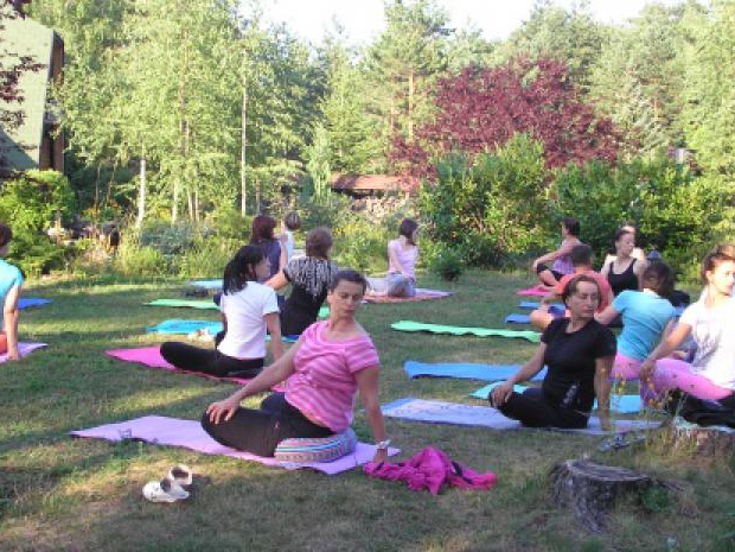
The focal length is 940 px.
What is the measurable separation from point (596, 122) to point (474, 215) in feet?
39.9

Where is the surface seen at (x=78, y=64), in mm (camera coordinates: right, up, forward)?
(-10886, 7958, 35343)

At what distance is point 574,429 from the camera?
20.1ft

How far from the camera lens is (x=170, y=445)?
5.45 metres

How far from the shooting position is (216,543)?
4.01m

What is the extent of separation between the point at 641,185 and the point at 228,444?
44.3 ft

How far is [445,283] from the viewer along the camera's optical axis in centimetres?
1657

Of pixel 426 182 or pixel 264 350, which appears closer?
pixel 264 350

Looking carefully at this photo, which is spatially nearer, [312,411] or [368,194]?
[312,411]

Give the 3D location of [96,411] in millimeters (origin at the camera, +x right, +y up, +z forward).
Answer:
(-1850, -923, 6403)

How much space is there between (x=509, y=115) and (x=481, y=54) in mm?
31795

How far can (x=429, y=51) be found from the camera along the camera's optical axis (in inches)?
2008

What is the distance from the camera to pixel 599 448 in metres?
5.38

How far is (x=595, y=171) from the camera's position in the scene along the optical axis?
17.8 metres

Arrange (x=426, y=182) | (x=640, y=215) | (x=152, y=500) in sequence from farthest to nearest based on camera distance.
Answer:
(x=426, y=182)
(x=640, y=215)
(x=152, y=500)

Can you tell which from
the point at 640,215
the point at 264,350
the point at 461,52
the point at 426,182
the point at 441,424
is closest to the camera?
the point at 441,424

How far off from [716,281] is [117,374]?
4.65 m

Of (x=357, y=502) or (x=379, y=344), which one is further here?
(x=379, y=344)

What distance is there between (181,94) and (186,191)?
3.28 m

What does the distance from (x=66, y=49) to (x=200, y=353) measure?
37704mm

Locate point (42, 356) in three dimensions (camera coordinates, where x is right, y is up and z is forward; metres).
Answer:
(-2.88, -0.71, 8.30)

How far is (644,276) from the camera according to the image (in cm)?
777

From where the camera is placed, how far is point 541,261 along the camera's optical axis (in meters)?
13.4
